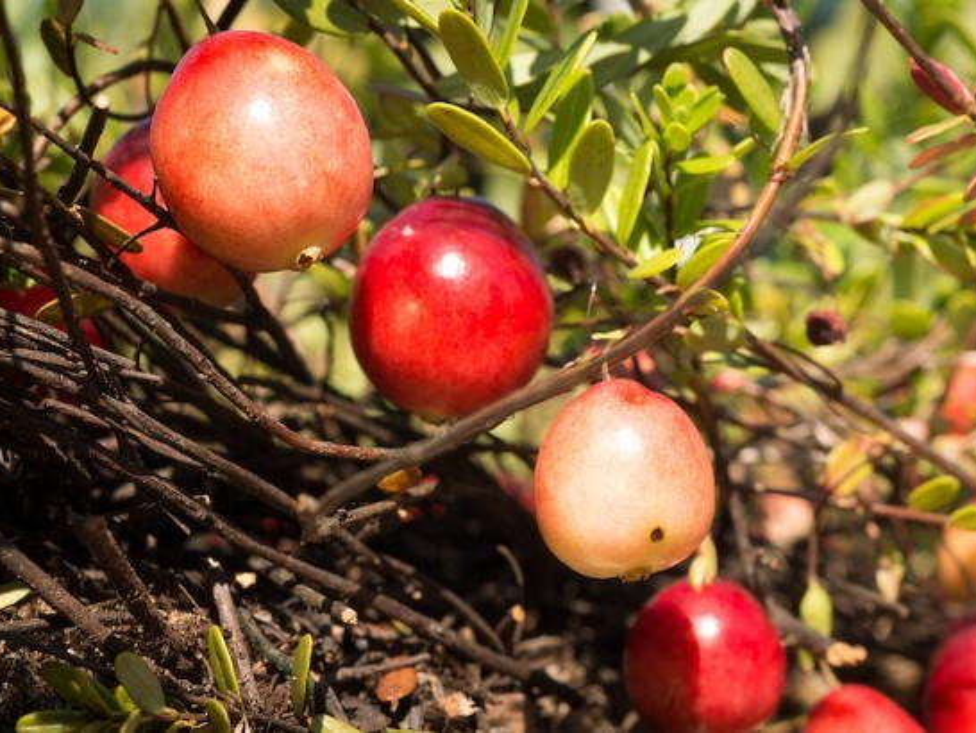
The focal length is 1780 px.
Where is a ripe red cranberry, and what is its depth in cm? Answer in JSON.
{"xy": [261, 152], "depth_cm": 11.7}
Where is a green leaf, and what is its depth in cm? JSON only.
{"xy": [635, 190], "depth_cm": 13.0}
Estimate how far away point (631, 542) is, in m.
0.118
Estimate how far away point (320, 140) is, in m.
0.119
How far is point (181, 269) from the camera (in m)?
0.130
